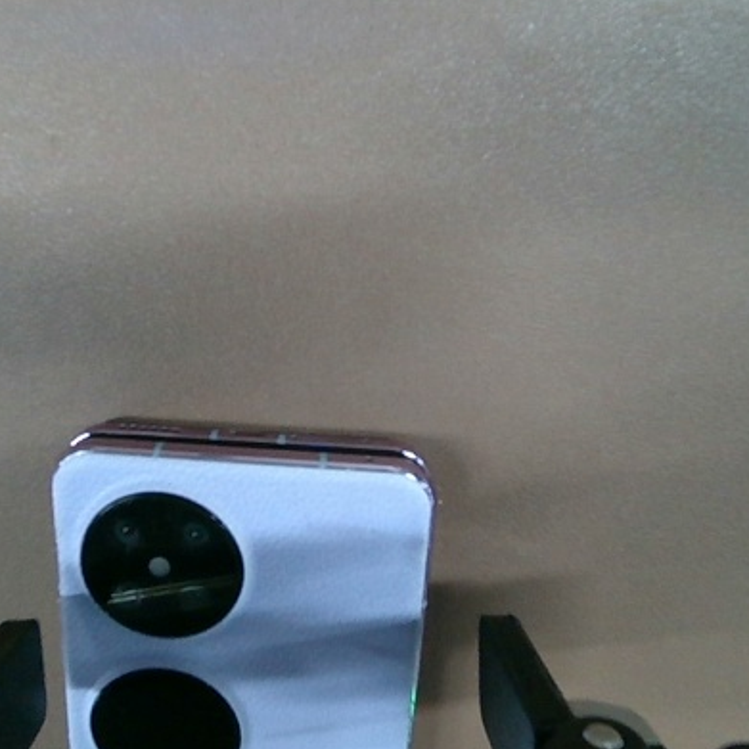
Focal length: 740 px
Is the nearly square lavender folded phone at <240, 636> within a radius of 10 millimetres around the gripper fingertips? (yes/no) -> No
